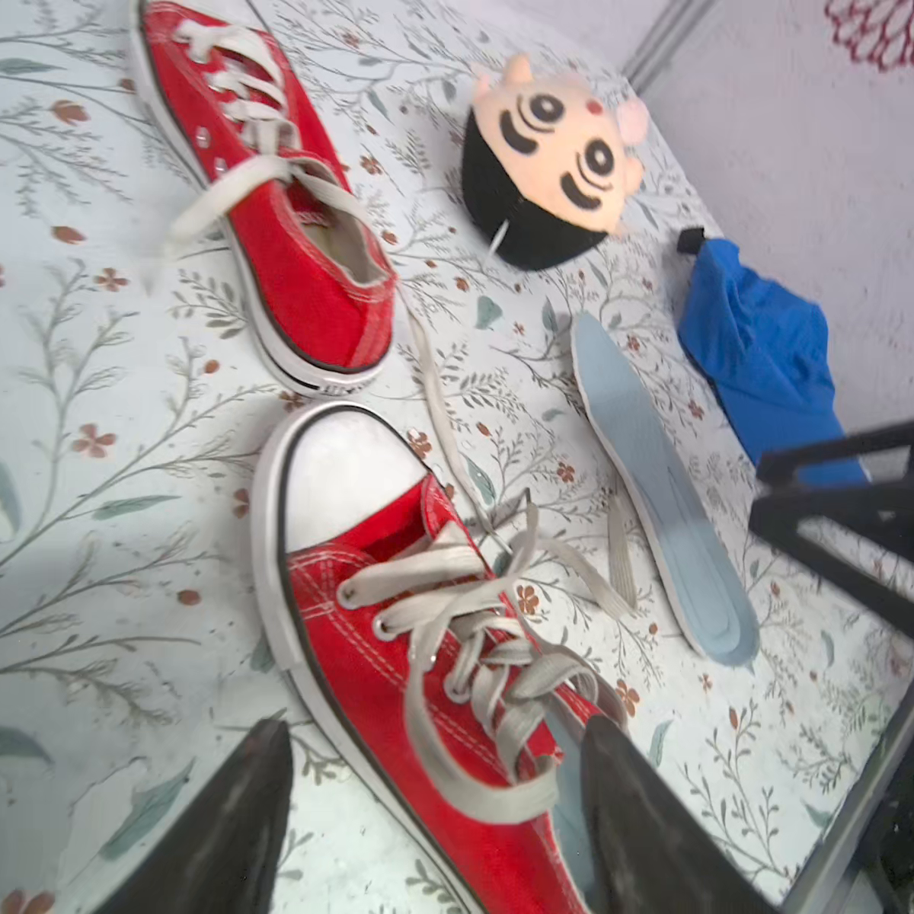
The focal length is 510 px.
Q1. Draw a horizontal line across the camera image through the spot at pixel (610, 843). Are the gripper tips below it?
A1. no

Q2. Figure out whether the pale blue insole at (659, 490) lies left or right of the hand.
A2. right

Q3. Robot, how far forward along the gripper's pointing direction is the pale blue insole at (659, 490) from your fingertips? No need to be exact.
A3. 23 cm

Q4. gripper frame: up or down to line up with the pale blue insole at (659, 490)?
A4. down

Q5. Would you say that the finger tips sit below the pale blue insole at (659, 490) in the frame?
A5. yes

